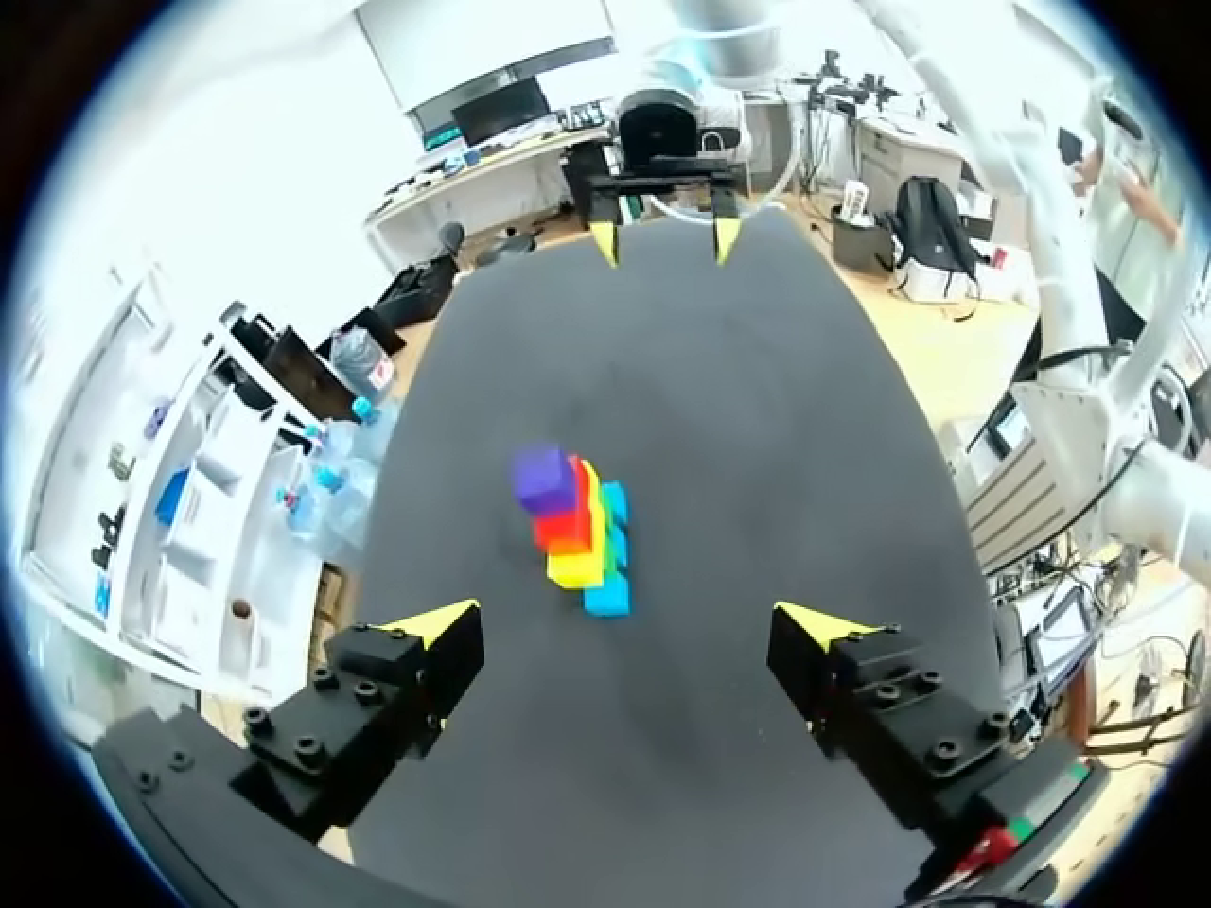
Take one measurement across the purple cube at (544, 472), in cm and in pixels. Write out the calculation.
True size ≈ 4.2 cm
Opposite edges: (544, 447), (544, 515)
Apparent size = 515 − 447 = 68 px
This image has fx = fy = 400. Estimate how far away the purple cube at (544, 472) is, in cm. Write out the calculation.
Depth = focal length × true size ÷ apparent size = 400 × 4.2 ÷ 68 = 24.7 cm
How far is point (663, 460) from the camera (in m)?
0.393
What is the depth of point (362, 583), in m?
0.401
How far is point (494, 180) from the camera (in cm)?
240.3
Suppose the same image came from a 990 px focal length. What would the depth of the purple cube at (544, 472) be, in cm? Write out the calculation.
Depth = focal length × true size ÷ apparent size = 990 × 4.2 ÷ 68 = 61.1 cm
